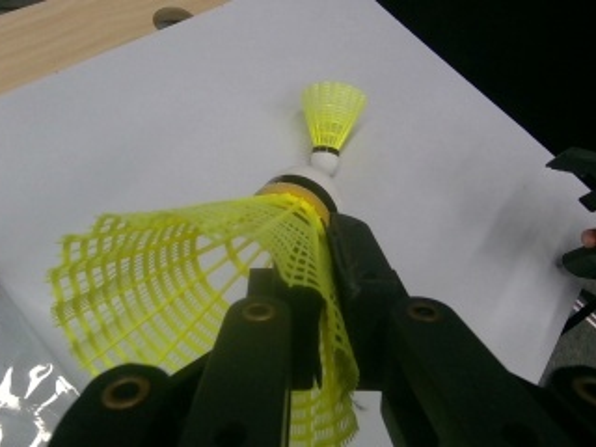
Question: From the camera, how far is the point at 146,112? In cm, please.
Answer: 35.6 cm.

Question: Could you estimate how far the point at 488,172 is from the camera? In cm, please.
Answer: 46.8 cm.

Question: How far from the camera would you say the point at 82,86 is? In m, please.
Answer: 0.346 m.

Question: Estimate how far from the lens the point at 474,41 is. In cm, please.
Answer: 60.8 cm.

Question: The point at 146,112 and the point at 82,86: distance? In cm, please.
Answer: 5.9 cm.

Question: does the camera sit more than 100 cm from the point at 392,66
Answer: No.

